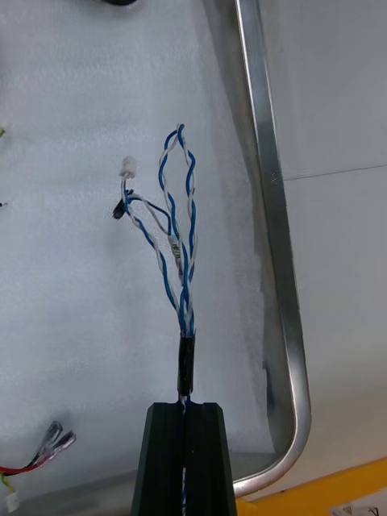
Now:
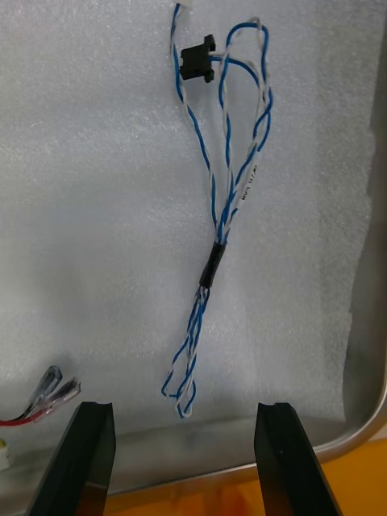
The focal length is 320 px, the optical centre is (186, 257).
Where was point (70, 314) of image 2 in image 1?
[71, 380]
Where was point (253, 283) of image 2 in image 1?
[197, 351]
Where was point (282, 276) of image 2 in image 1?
[217, 345]
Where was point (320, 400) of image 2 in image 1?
[255, 438]
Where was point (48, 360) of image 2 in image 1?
[52, 417]
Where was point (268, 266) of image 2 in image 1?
[206, 339]
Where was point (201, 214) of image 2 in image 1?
[159, 307]
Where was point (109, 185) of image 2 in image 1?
[100, 292]
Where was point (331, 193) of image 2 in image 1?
[242, 289]
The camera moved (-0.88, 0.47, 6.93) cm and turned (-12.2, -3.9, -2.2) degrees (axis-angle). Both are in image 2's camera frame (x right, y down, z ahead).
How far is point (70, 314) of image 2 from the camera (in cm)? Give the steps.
In image 1: (71, 380)
Lens distortion: small
Without the rotation = (71, 380) rotated by (12.2, 3.9, 2.2) degrees = (97, 301)
Parallax in x = 97 - 70 = 27 px
Pixels from centre = 97 - 186 = -89 px
Depth = (focal length · move right - pixels from centre · move ahead) / parallax = (320 · (-0.88) - (-89) · 6.93) / 27 = (-281.6 - (-616.77)) / 27 = 335.17 / 27 = 12.4 cm
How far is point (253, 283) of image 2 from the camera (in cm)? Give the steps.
In image 1: (197, 351)
Lens distortion: small
Without the rotation = (197, 351) rotated by (12.2, 3.9, 2.2) degrees = (216, 281)
Parallax in x = 216 - 253 = -37 px
Pixels from centre = 216 - 186 = 30 px
Depth = (focal length · move right - pixels from centre · move ahead) / parallax = (320 · (-0.88) - 30 · 6.93) / (-37) = (-281.6 - 207.9) / (-37) = -489.5 / (-37) = 13.2 cm
